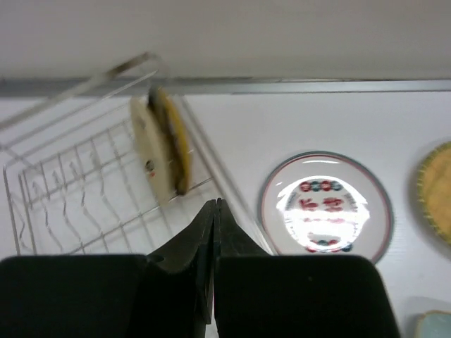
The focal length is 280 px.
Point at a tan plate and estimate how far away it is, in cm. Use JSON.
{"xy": [152, 148], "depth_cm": 31.3}
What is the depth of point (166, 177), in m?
0.320
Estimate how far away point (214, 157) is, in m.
0.450
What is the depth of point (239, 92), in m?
0.497
